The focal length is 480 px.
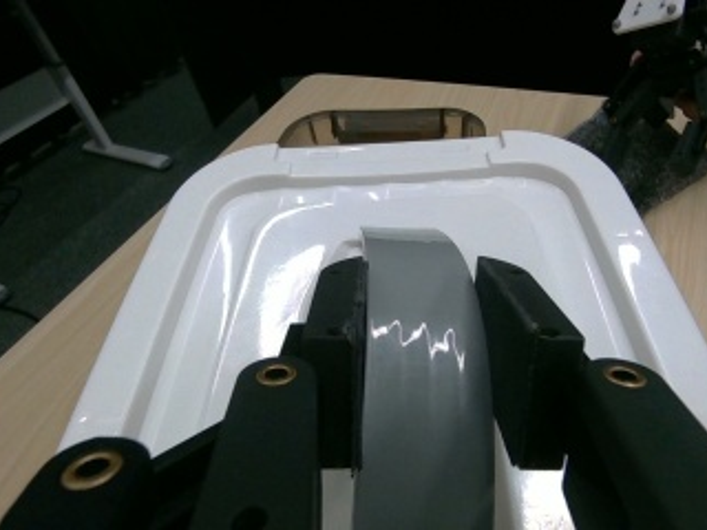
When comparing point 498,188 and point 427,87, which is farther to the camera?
point 427,87

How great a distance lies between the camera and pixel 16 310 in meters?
1.525

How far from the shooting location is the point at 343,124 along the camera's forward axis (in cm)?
41.9

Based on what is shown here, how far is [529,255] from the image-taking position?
0.491ft

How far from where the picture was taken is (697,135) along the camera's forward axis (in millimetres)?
355

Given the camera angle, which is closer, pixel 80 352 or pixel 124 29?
pixel 80 352

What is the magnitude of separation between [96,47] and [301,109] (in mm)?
2103

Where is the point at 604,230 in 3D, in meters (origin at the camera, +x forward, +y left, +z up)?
(0.150, -0.081, 0.011)

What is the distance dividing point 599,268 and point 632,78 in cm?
37.1

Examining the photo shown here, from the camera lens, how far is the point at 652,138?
0.458m

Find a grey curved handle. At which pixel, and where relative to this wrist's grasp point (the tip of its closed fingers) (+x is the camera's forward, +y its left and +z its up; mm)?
(418, 332), offset (-28, 4, -4)

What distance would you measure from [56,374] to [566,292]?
0.445m

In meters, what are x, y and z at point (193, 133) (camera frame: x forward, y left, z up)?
(2.116, 0.692, 0.571)

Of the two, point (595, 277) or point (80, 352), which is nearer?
point (595, 277)

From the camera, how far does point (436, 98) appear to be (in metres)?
0.661

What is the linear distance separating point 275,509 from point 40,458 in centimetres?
41.9

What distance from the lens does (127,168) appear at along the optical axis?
2001mm

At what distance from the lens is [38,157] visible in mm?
2199
